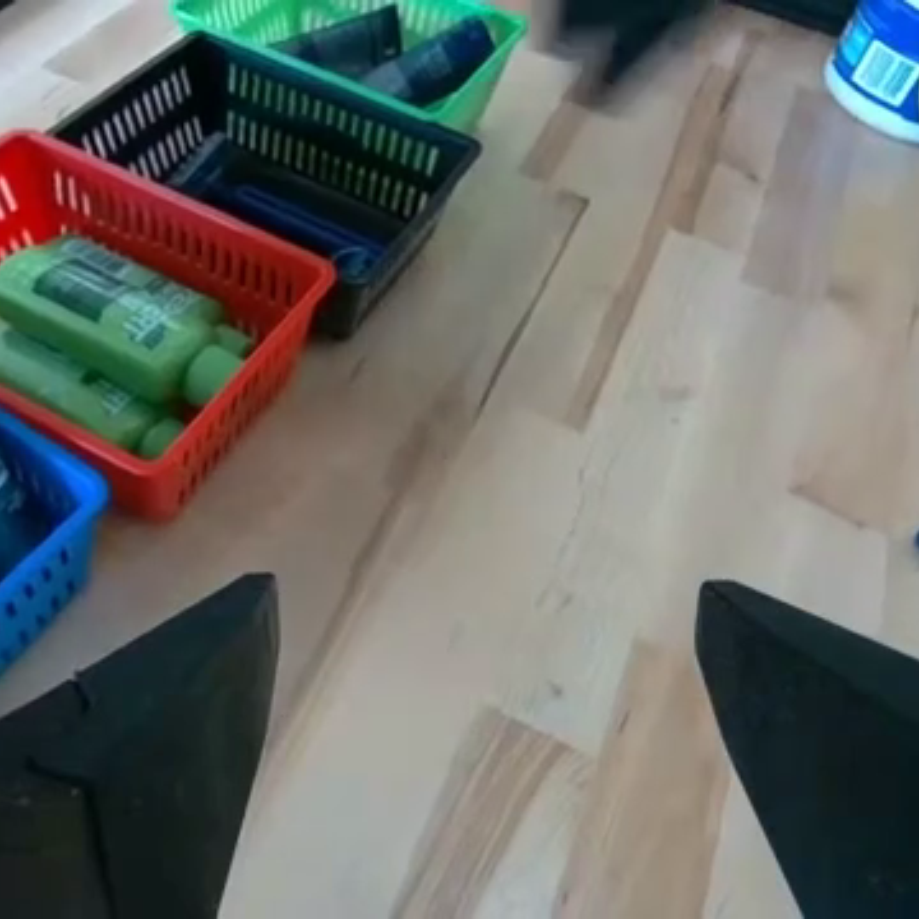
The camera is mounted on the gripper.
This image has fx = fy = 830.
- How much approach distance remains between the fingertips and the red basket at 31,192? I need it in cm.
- 26.7 cm
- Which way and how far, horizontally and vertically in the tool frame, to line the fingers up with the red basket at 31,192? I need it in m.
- left 0.172 m, then up 0.046 m
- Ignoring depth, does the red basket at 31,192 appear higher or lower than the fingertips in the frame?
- higher
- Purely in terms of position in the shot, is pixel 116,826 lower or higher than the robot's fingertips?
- lower
